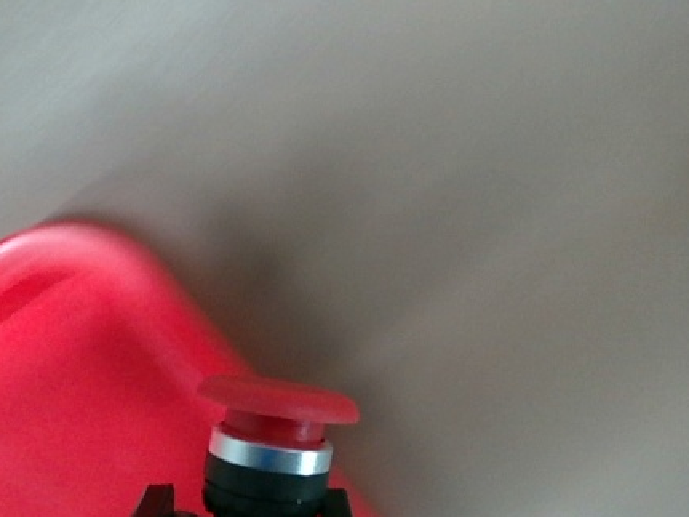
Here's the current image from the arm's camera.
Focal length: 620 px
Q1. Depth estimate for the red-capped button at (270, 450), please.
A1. 133 mm.

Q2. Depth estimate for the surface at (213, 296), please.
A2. 236 mm.

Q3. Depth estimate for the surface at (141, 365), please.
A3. 231 mm.

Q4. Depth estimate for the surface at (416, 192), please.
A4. 248 mm.

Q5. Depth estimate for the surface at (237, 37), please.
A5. 218 mm.

